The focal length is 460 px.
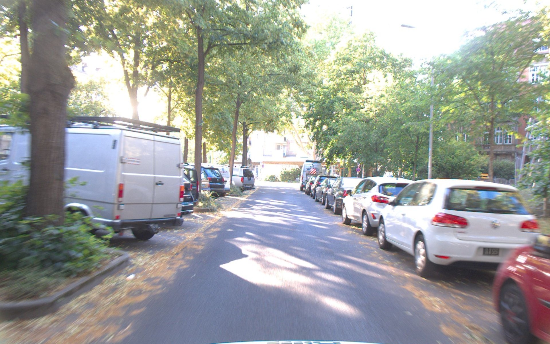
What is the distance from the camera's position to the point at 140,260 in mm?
7557

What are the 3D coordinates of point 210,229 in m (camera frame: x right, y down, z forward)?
(-1.79, 1.48, 12.01)

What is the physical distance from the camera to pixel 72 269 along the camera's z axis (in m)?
5.70

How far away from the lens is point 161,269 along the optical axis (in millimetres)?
6951

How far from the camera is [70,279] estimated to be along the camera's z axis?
17.7ft

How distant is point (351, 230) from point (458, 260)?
5.82 m

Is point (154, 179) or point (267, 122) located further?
point (267, 122)

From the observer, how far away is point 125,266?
7081mm

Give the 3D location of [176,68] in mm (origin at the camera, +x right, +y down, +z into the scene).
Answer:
(-5756, -5332, 25762)

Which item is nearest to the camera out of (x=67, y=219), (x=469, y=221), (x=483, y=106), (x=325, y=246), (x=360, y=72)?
(x=67, y=219)

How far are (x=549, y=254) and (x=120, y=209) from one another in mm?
6523

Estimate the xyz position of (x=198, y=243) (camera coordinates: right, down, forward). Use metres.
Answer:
(-1.71, 1.47, 9.69)

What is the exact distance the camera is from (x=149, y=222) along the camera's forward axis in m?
8.78

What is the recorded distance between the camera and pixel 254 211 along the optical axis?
1754cm

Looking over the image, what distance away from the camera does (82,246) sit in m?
6.12

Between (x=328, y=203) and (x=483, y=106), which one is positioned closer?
(x=483, y=106)

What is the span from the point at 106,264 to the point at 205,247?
2.86 meters

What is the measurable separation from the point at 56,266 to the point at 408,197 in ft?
19.7

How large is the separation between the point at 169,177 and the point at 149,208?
0.80 meters

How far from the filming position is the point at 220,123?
3781 centimetres

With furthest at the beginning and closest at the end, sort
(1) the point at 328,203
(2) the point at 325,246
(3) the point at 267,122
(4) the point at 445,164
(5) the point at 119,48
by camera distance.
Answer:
1. (3) the point at 267,122
2. (4) the point at 445,164
3. (1) the point at 328,203
4. (2) the point at 325,246
5. (5) the point at 119,48

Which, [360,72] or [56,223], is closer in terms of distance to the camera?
[56,223]

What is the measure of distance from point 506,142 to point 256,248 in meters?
57.0
